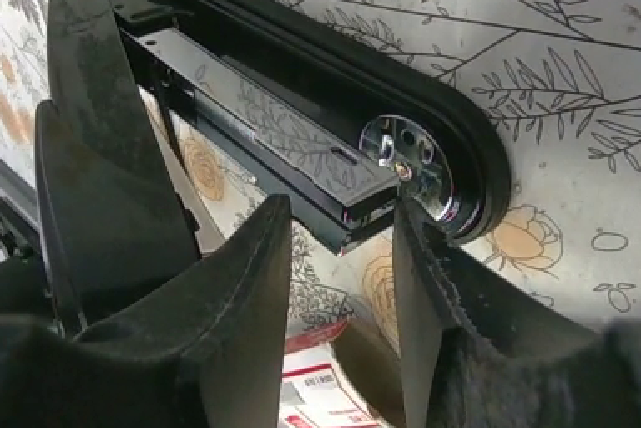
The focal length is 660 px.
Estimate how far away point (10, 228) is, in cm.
53.0
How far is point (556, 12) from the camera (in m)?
0.12
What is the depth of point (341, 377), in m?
0.20
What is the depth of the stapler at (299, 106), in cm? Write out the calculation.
True span ≈ 4.4 cm
Edge pixels: (260, 186), (335, 33)
Span in the image = √((335 - 260)² + (186 - 33)²) = 170 px
Depth = focal length · true span / span in the image = 660 · 4.4 / 170 = 17.1 cm
